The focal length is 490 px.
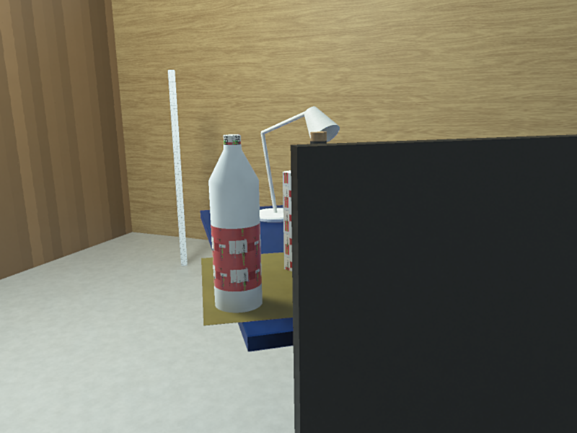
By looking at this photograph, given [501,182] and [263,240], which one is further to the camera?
[263,240]

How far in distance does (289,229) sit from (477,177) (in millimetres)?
665

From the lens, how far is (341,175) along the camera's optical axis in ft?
1.265

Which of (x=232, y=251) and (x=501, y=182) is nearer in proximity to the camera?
(x=501, y=182)

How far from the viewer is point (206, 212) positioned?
1688 millimetres

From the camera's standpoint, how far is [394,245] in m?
0.411

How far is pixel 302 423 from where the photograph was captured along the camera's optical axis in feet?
1.398

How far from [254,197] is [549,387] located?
1.708 ft

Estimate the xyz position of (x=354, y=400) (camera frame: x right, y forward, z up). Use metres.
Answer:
(0.059, 0.434, -0.164)

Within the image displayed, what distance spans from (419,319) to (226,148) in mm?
504

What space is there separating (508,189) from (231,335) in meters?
2.532

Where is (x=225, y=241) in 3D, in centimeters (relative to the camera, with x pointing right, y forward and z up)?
(-10.9, 84.2, -4.3)

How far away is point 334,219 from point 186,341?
2520 millimetres

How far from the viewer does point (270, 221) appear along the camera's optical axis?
4.979 ft

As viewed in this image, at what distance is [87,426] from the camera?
2.023 meters

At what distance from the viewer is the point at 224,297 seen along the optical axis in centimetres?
86.8

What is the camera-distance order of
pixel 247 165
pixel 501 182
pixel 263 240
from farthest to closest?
pixel 263 240
pixel 247 165
pixel 501 182

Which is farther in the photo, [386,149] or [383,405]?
[383,405]

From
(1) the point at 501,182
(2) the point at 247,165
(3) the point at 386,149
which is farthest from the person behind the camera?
(2) the point at 247,165

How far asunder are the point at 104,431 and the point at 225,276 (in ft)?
4.965

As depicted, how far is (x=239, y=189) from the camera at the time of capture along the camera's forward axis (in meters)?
0.821

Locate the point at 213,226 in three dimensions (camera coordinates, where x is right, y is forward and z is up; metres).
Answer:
(-0.131, 0.852, -0.018)

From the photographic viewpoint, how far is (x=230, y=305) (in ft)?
2.846
